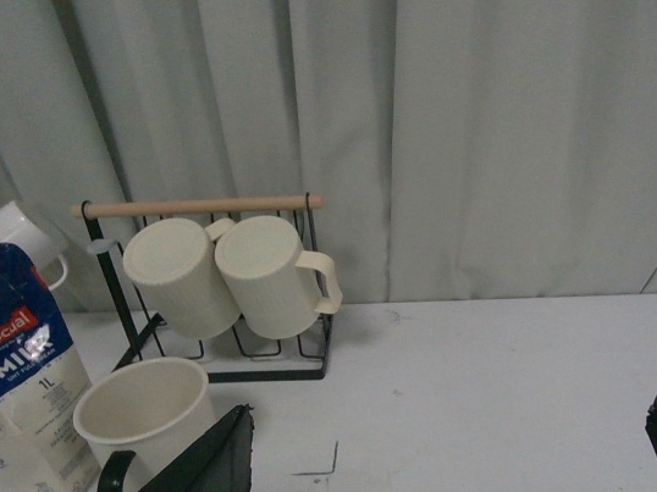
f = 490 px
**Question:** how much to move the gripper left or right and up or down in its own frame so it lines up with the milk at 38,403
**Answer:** It's 26.0cm left and 16.7cm down in the gripper's frame.

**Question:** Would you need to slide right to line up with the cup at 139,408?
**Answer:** no

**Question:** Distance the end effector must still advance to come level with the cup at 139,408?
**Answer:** 22.5cm more.

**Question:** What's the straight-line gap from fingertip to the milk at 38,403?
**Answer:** About 35.9cm.

